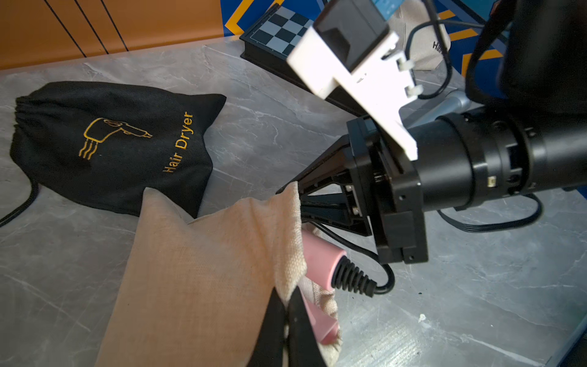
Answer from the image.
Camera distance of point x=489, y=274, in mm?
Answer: approximately 318 mm
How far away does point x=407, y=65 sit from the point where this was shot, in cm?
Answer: approximately 11.3 cm
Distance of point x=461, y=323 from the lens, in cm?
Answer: approximately 28.2 cm
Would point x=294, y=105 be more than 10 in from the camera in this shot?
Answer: yes
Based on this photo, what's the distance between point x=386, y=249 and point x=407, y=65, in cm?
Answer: approximately 10.3 cm
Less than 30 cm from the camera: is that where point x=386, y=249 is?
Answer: yes
